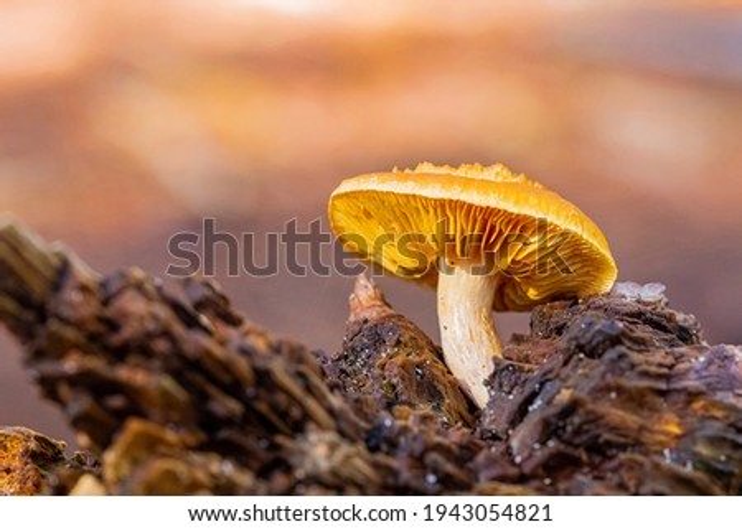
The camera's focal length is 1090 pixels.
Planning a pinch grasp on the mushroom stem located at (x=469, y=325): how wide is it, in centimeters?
0.7cm
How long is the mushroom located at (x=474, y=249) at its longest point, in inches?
1.6in
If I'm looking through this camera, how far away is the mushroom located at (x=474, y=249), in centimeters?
15.3cm
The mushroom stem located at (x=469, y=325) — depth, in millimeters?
153mm
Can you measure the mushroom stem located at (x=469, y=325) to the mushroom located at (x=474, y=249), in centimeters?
1.1cm
